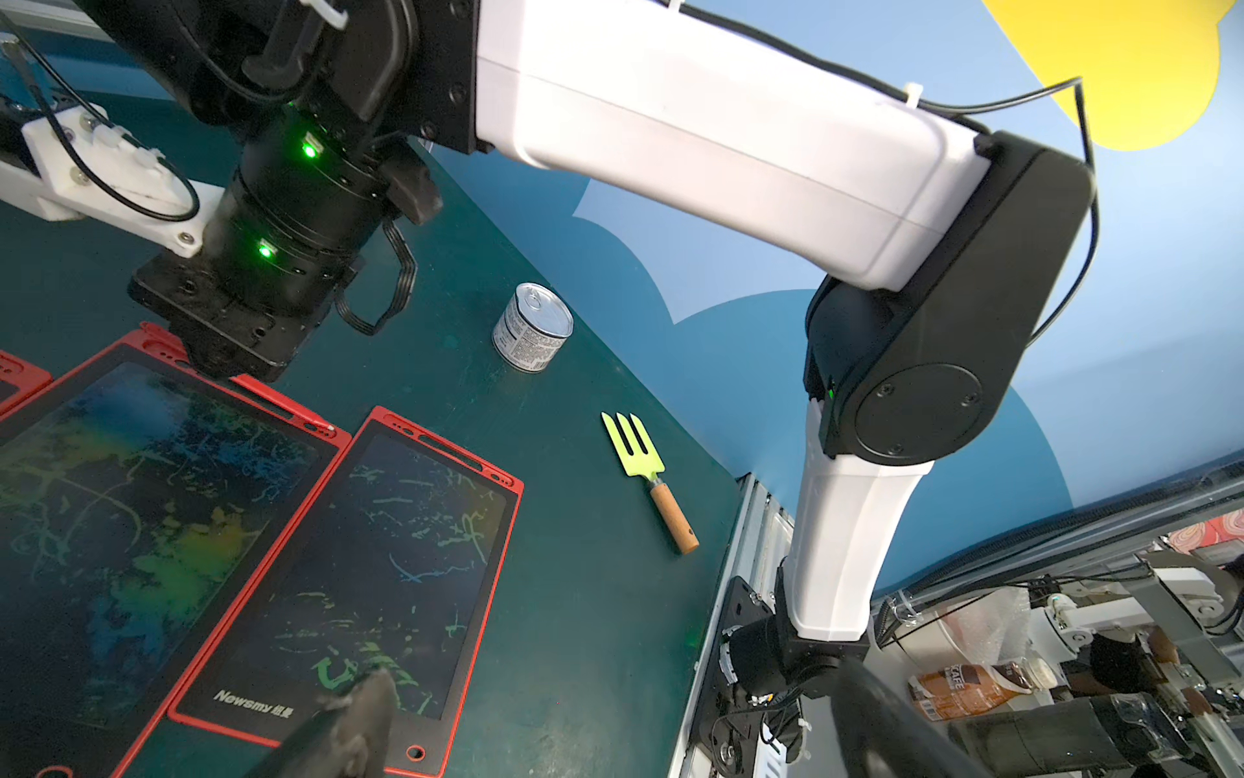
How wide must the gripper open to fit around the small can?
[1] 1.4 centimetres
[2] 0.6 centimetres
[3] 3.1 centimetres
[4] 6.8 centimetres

[4] 6.8 centimetres

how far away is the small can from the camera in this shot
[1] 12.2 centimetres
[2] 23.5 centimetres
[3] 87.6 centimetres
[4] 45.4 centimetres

[4] 45.4 centimetres

